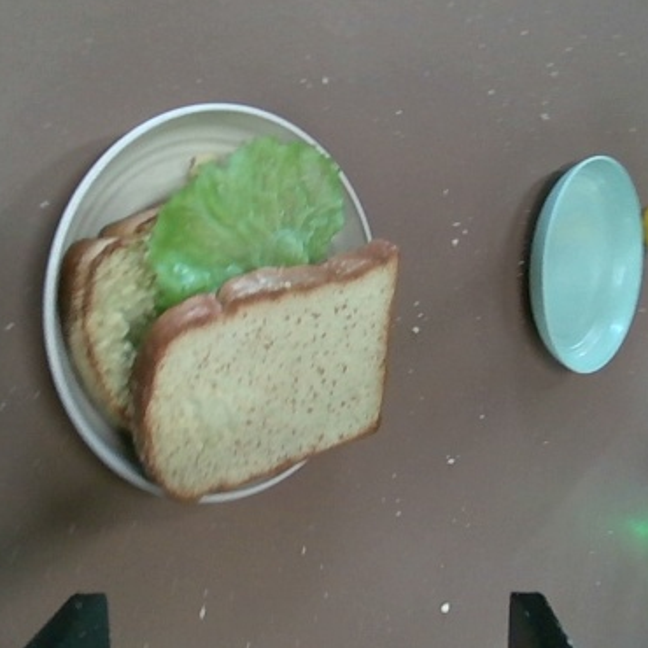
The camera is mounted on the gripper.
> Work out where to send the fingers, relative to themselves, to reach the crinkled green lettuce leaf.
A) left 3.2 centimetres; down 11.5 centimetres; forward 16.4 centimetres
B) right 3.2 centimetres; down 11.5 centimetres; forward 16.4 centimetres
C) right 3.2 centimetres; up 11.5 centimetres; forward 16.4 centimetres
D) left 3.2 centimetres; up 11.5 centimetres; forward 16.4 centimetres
D)
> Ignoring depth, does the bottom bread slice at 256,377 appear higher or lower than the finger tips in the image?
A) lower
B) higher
B)
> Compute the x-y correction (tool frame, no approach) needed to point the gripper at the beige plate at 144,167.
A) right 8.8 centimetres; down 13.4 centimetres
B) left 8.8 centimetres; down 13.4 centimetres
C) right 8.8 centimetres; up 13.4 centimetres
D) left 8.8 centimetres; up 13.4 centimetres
D)
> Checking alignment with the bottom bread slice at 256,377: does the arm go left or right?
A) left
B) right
A)
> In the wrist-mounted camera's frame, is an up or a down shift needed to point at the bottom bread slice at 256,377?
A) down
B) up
B)
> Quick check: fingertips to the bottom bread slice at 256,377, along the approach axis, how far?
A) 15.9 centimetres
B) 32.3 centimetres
A)
